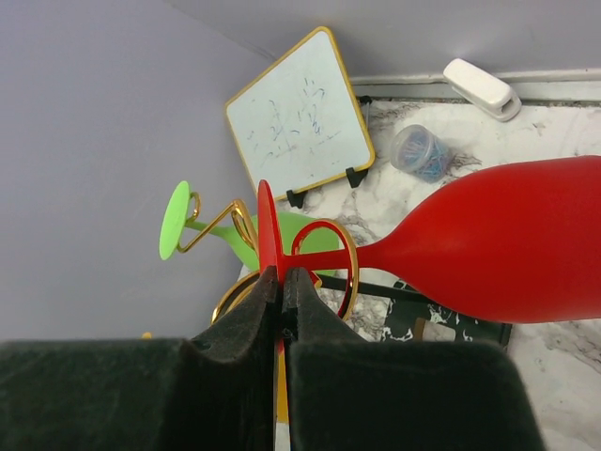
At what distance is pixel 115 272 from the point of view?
71.2cm

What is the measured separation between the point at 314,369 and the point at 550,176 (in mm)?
171

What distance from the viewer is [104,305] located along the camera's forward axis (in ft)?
2.361

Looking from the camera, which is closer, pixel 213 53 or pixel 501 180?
pixel 501 180

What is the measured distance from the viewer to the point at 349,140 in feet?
1.801

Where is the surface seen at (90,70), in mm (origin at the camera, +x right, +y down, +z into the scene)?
(-350, -258, 604)

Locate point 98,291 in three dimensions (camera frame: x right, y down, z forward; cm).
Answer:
(-39.3, 12.4, 70.6)

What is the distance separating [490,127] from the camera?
17.02 inches

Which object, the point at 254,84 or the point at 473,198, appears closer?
the point at 473,198

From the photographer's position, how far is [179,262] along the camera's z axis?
774 millimetres

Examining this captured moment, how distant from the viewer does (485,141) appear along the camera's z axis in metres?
0.433

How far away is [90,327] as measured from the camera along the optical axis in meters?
0.717

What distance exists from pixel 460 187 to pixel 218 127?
0.645 m

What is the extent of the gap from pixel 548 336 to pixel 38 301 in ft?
2.531

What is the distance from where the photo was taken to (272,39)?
648mm

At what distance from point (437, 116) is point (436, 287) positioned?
0.400m

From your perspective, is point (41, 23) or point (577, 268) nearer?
point (577, 268)
